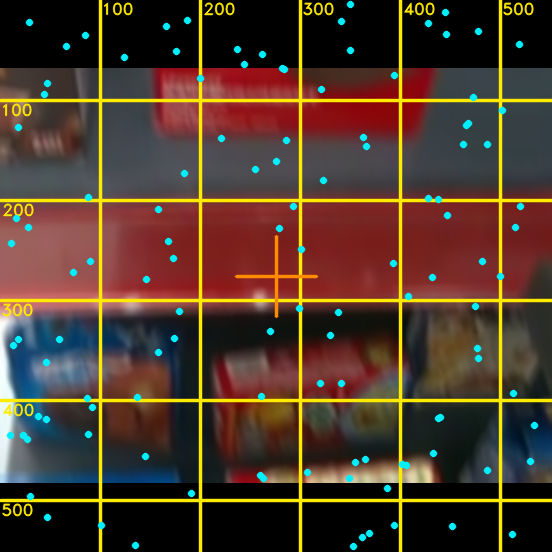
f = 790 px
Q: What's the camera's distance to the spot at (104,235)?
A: Approximately 272 millimeters
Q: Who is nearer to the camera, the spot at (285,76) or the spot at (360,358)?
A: The spot at (285,76)
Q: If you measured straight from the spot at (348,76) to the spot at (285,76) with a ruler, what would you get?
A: Approximately 21 millimeters
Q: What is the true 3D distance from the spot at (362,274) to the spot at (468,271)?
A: Approximately 39 millimeters
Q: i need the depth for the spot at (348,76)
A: Approximately 275 millimeters
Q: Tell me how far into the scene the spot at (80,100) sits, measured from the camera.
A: Approximately 263 millimeters
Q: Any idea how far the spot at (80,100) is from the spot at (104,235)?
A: Approximately 46 millimeters
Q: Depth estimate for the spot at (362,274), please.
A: Approximately 293 millimeters
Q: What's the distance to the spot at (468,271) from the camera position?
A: Approximately 301 millimeters
